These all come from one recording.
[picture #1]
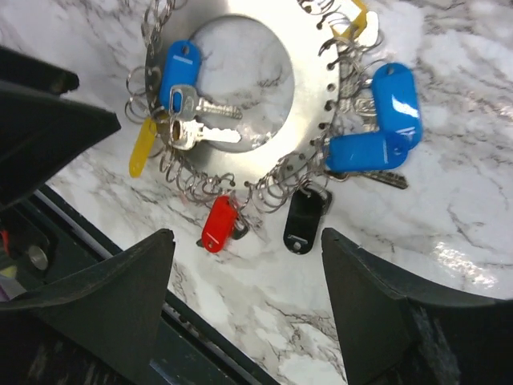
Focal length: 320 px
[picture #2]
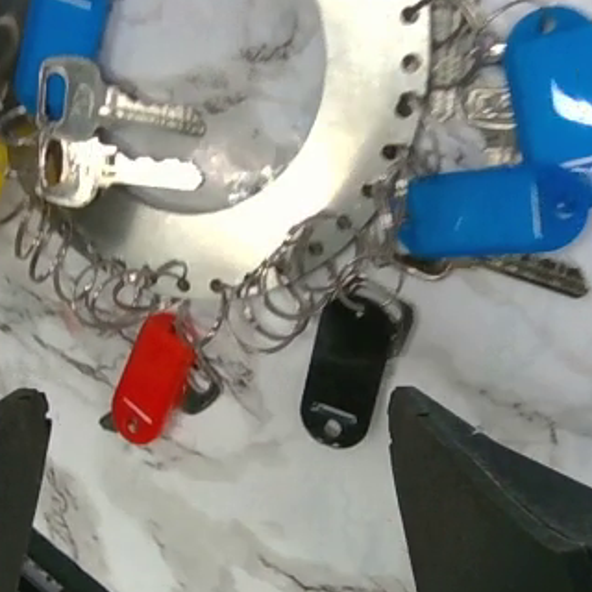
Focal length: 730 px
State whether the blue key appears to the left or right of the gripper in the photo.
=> right
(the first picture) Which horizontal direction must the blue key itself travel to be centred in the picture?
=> left
